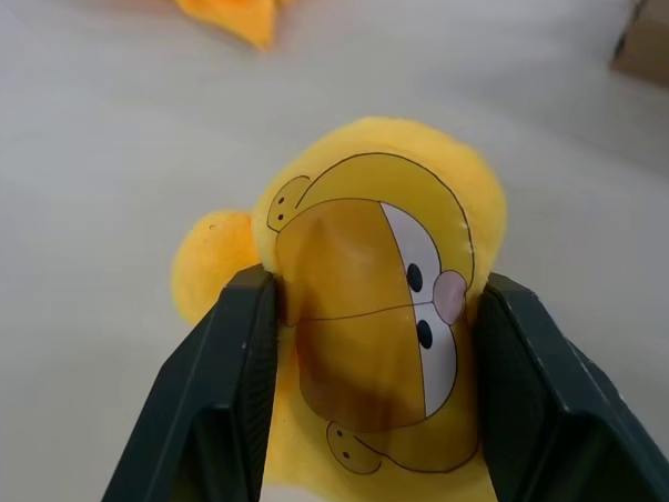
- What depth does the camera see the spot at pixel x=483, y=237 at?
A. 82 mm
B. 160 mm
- A
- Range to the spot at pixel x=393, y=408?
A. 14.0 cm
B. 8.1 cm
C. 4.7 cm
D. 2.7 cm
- B
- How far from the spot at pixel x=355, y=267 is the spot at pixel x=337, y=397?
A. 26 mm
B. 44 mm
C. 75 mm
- A
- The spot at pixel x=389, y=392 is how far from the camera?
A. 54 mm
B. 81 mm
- B
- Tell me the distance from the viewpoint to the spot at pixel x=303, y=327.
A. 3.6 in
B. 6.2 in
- A
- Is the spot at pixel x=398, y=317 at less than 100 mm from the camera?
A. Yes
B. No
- A
